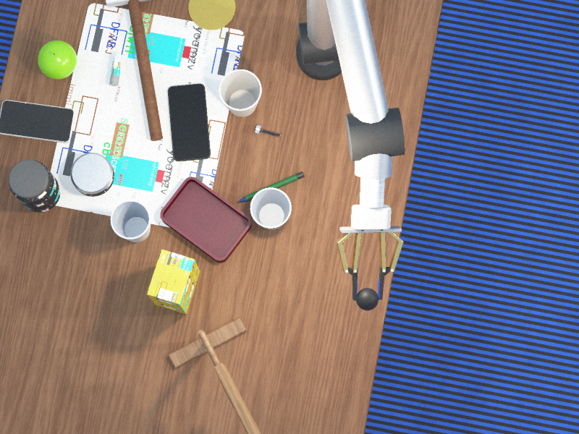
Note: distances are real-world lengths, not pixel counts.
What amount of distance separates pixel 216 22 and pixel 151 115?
0.786 ft

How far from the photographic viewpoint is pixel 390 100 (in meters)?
2.920

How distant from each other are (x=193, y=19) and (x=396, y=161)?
512 millimetres

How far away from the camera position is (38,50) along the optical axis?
2943mm

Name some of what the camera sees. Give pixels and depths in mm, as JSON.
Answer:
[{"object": "tray", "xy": [205, 219], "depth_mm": 2873}]

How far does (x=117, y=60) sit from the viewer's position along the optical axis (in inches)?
114.88

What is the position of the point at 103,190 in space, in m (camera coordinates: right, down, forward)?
(-0.372, -0.053, 2.858)

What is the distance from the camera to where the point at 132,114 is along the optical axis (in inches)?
114.80

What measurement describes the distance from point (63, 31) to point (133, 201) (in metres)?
0.428

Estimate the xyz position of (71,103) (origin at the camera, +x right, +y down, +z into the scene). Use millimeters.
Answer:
(-446, -231, 2921)

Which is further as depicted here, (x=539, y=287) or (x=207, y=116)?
(x=539, y=287)

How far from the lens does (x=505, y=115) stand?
3.777 metres

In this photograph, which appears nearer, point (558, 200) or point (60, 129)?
point (60, 129)

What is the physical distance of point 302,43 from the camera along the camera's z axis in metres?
2.800

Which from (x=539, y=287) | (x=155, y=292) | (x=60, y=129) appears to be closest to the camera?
(x=155, y=292)

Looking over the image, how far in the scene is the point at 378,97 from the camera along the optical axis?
7.861 ft

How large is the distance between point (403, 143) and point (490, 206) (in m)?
1.373

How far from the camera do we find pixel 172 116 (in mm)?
2906
